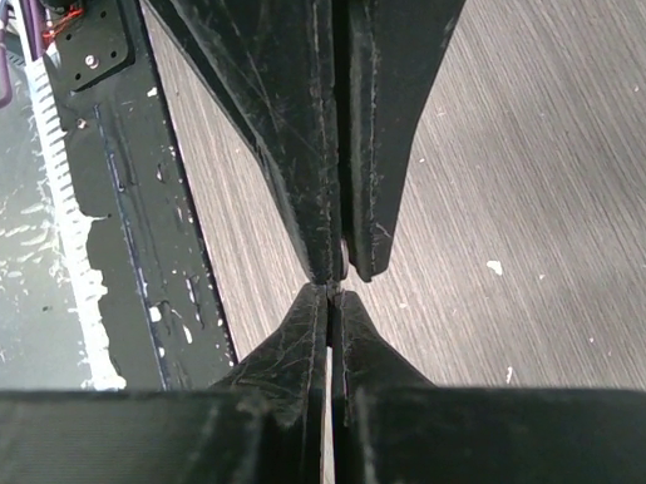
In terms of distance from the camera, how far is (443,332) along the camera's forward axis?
1.111 ft

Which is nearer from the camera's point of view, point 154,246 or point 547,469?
point 547,469

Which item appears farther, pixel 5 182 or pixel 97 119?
pixel 5 182

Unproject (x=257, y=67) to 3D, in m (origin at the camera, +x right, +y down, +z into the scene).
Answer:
(-0.008, -0.022, 0.069)

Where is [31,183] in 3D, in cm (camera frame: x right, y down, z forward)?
(-25.6, -5.2, 48.5)

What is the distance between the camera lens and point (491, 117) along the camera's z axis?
339mm

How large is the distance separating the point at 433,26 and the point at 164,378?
39.0 centimetres

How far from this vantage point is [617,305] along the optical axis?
0.302m

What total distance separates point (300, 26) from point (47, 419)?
5.2 cm

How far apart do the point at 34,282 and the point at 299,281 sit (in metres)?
0.250

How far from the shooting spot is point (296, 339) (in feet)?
0.341

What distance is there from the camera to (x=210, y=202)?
1.363 feet

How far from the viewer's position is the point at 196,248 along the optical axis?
0.416m

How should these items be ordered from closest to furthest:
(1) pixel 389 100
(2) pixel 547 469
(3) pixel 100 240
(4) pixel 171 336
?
(2) pixel 547 469 < (1) pixel 389 100 < (4) pixel 171 336 < (3) pixel 100 240

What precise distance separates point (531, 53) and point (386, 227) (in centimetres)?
28.2

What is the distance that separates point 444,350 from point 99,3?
40.2cm

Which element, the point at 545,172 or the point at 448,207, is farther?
the point at 448,207

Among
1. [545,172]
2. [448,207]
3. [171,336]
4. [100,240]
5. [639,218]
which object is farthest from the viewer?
[100,240]

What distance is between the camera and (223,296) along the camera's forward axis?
40.3 centimetres

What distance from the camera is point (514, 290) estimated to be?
12.77 inches

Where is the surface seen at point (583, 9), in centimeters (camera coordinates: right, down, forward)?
(16.0, -14.2, 32.2)

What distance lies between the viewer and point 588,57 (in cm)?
31.9

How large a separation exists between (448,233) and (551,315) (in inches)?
3.09
